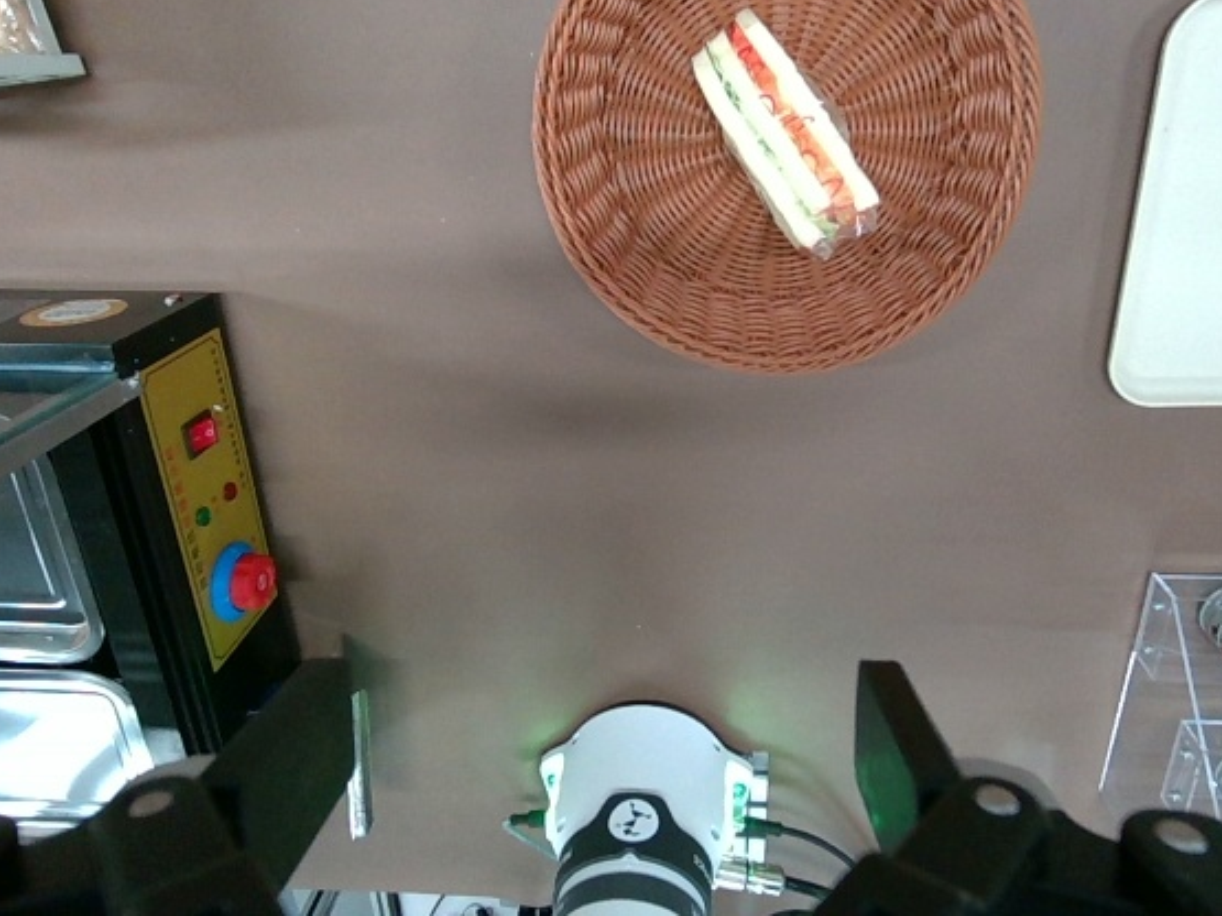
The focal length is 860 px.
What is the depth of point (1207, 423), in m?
0.607
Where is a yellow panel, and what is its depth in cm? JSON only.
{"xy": [208, 498], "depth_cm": 60.1}
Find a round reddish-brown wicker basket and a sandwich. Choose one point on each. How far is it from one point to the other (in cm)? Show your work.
Round reddish-brown wicker basket: at (628, 234), depth ≈ 56.0 cm
Sandwich: at (784, 133), depth ≈ 46.1 cm
Gap across the image ≈ 9.7 cm
Depth gap = 56.0 − 46.1 = 9.9 cm
Straight-line distance = √(gap across the image² + depth gap²) = √(9.7² + 9.9²) = 13.9 cm
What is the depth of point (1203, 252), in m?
0.558
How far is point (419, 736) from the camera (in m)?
0.773
